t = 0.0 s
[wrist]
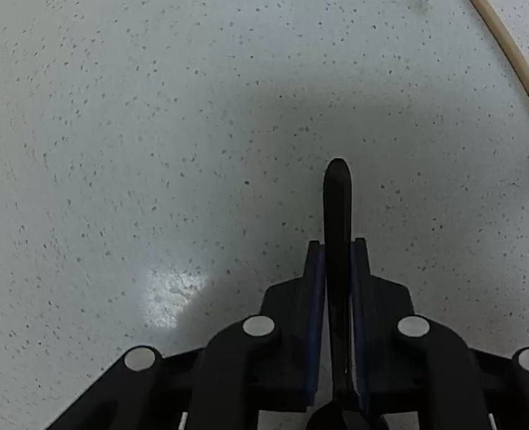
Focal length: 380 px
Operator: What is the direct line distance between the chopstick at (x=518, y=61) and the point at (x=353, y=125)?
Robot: 91 mm
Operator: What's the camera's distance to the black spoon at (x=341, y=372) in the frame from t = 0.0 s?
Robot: 117 mm
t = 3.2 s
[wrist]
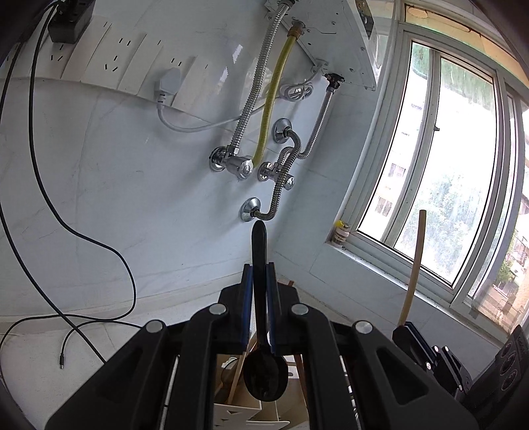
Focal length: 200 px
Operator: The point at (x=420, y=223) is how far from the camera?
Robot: 131 mm
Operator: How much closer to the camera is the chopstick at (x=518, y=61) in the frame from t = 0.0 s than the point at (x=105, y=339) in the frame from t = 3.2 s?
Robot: 106 mm
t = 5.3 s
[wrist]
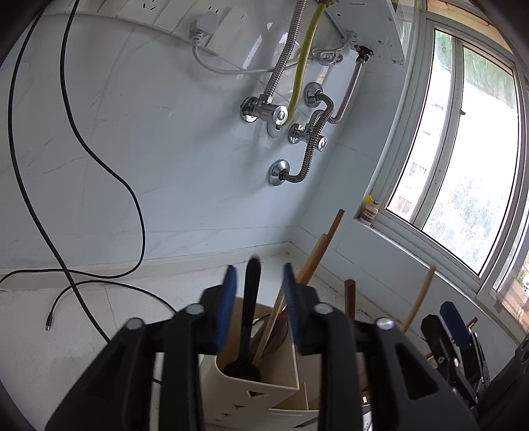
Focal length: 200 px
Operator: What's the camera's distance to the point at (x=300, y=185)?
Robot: 558 mm
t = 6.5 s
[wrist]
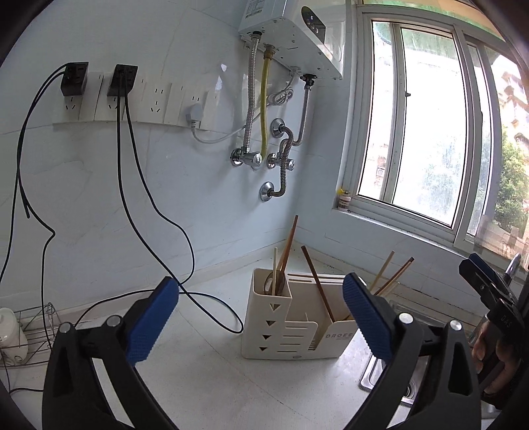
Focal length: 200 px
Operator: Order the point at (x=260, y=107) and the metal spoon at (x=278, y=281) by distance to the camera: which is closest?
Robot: the metal spoon at (x=278, y=281)
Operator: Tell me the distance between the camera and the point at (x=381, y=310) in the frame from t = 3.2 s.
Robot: 507 mm
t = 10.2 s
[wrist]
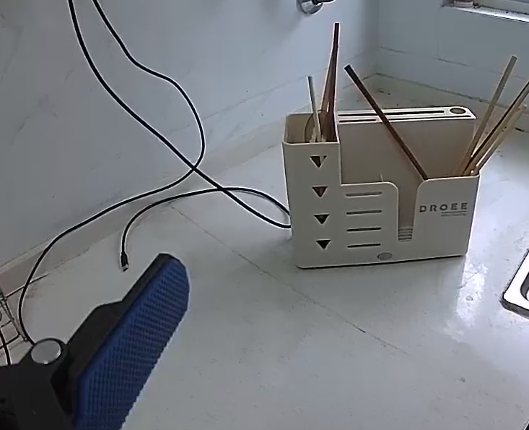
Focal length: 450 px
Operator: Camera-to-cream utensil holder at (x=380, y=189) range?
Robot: 457 mm
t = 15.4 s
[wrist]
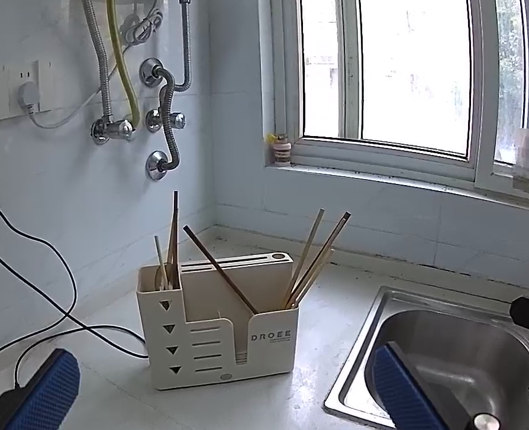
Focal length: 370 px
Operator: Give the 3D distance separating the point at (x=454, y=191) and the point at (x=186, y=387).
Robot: 669 mm
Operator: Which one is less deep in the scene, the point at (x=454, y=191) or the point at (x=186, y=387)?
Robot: the point at (x=186, y=387)
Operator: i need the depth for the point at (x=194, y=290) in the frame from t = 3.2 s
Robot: 474 mm
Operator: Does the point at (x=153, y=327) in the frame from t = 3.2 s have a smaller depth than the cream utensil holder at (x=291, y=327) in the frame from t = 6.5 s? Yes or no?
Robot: yes
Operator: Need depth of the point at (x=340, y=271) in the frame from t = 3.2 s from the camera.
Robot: 588 mm
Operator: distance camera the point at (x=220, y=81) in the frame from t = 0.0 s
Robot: 142 mm
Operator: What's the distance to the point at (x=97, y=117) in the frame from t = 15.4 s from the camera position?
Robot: 612 mm
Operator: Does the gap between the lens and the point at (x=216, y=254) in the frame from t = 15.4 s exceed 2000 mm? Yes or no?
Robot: no
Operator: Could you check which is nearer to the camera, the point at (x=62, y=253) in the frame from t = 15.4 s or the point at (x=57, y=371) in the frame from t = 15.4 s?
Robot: the point at (x=57, y=371) in the frame from t = 15.4 s
